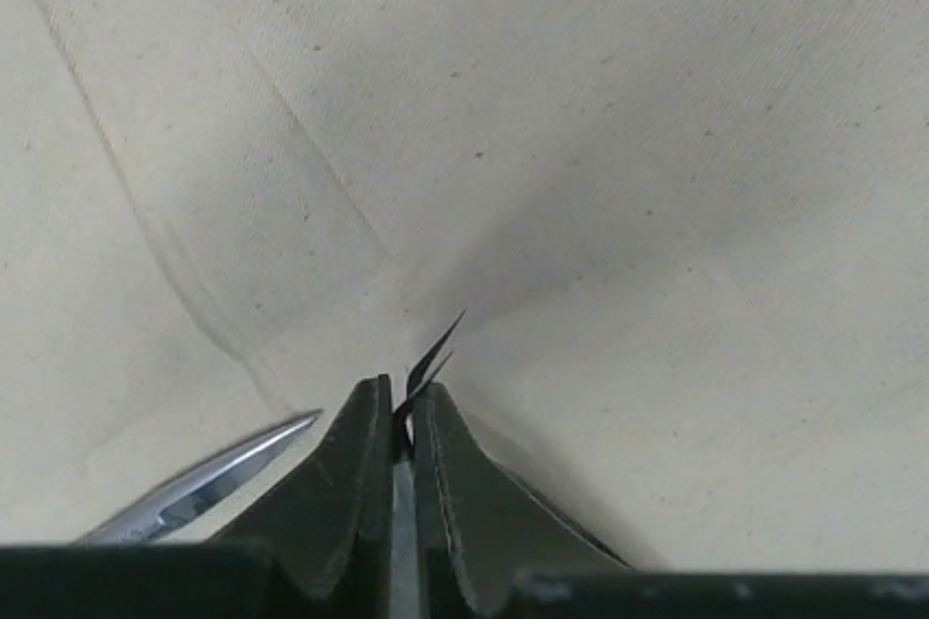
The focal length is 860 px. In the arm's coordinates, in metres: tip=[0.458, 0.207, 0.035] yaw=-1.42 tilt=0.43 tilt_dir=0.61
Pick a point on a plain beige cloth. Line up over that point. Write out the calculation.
Plain beige cloth: at (136, 95)
Where the gripper would land: (424, 350)
Offset right in the picture ≈ -0.049 m
Offset up in the picture ≈ 0.048 m
Picture right, in the arm's axes = (cos(yaw), sin(yaw)) = (cos(-1.42), sin(-1.42)) = (0.150, -0.989)
Picture up, in the arm's axes = (-sin(yaw), cos(yaw)) = (0.989, 0.150)
Move = offset right * picture right + offset up * picture up = -0.049 * (0.150, -0.989) + 0.048 * (0.989, 0.150) = (0.040, 0.056) m
Target = tip + move = (0.458, 0.207) + (0.040, 0.056) = (0.498, 0.263) m
Length of the move = sqrt(0.040^2 + 0.056^2) = 0.069 m
Lined up before the move (within 0.02 m)? 0.069 >= 0.02, so no
